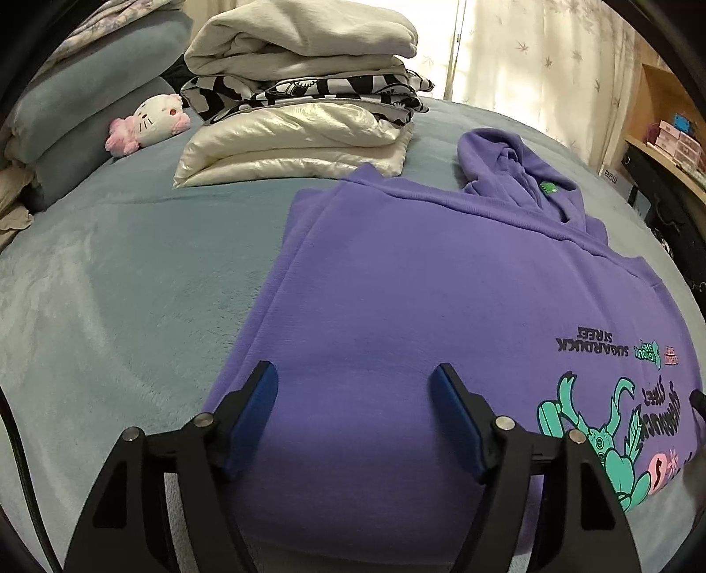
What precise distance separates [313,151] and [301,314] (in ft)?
0.702

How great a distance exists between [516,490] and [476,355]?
0.262 feet

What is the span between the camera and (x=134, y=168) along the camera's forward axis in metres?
0.336

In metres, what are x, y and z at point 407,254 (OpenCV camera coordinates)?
(0.034, -0.027, 0.159)

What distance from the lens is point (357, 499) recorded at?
0.077 meters

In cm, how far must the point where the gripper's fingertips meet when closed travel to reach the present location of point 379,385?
2.6

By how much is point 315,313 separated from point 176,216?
203 mm

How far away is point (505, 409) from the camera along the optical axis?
0.100 m

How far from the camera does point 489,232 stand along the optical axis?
182 mm

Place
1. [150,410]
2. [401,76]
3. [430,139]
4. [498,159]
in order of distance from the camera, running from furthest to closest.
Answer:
[430,139] > [498,159] > [401,76] > [150,410]

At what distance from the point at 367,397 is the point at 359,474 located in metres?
0.032

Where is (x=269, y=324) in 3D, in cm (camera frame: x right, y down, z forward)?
(-3.8, 1.2, 12.3)

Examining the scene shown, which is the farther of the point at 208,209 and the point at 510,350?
the point at 208,209

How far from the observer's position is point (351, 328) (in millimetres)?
124

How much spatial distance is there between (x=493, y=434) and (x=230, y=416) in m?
0.079

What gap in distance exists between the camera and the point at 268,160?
0.264m

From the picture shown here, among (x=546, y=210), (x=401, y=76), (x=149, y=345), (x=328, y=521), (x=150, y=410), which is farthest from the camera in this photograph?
(x=546, y=210)

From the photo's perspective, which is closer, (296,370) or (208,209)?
(296,370)

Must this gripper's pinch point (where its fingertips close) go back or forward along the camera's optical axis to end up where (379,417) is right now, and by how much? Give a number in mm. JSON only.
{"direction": "back", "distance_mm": 33}

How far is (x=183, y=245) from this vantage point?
190 mm

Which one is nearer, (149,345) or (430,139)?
(149,345)

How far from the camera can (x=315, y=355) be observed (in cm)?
11.4

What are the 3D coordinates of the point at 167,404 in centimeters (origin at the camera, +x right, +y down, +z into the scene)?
(-9.2, 5.3, 10.6)

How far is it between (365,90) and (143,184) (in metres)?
0.325

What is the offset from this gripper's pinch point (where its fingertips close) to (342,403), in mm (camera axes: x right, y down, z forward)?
(-4, 6, -29)

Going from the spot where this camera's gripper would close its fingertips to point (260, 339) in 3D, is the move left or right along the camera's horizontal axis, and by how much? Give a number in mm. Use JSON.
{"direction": "left", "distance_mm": 41}

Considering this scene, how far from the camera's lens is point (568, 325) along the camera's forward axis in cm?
12.7
